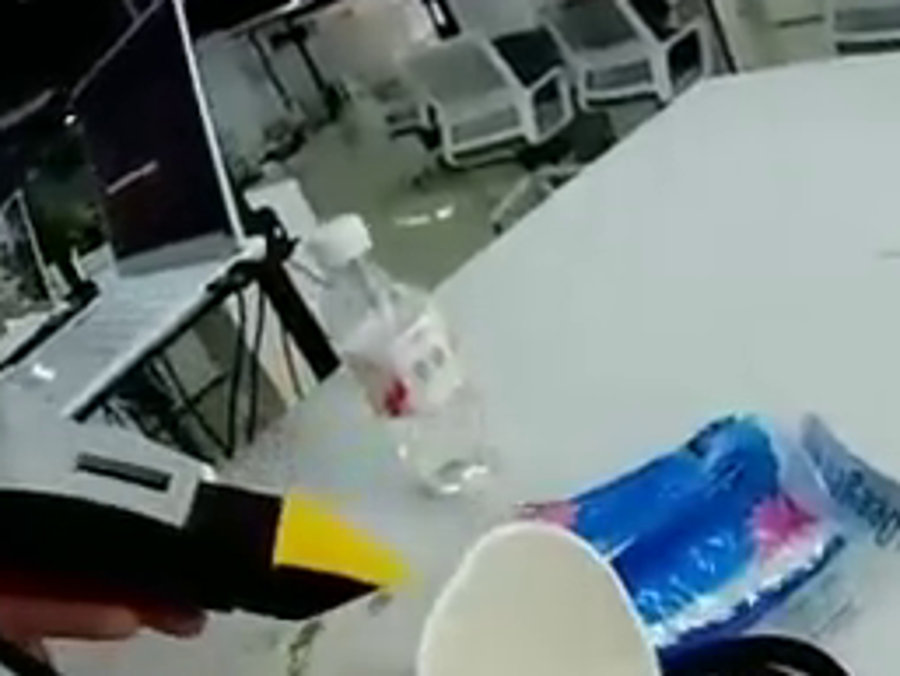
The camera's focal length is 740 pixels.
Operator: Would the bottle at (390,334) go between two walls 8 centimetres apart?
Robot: yes
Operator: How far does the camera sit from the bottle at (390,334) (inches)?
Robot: approx. 15.5 inches
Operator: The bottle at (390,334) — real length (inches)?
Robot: approx. 6.9 inches
